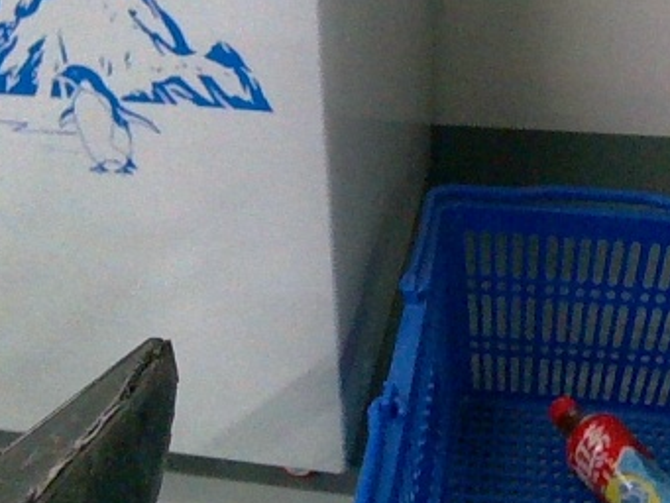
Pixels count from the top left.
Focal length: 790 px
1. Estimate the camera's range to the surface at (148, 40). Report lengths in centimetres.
49.9 cm
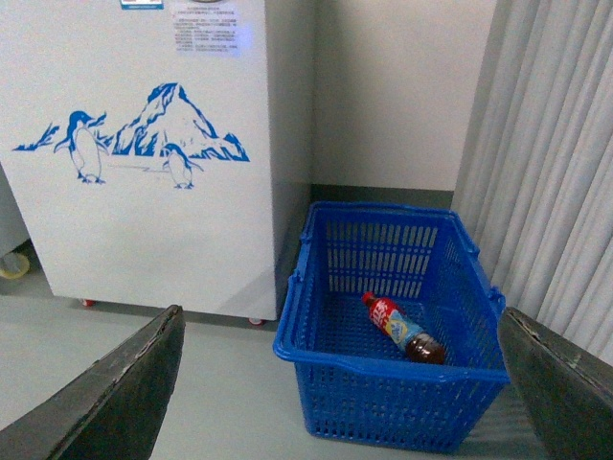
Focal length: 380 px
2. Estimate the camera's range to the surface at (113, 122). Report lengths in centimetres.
61.5 cm
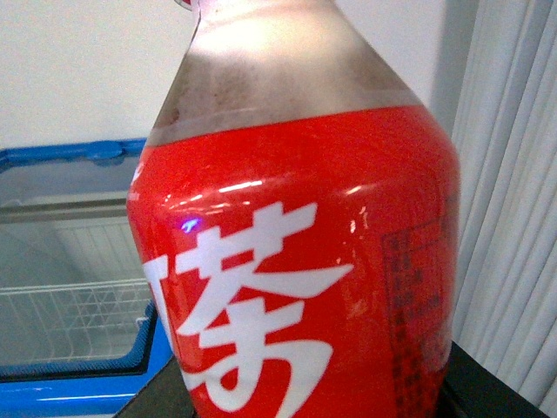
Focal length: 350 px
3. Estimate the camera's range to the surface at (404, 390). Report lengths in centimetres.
6.2 cm
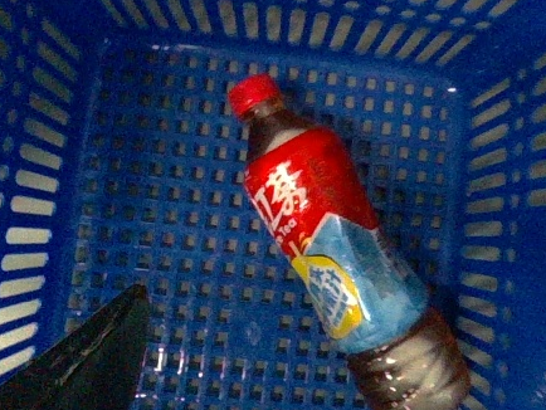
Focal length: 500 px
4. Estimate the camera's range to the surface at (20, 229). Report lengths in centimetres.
29.6 cm
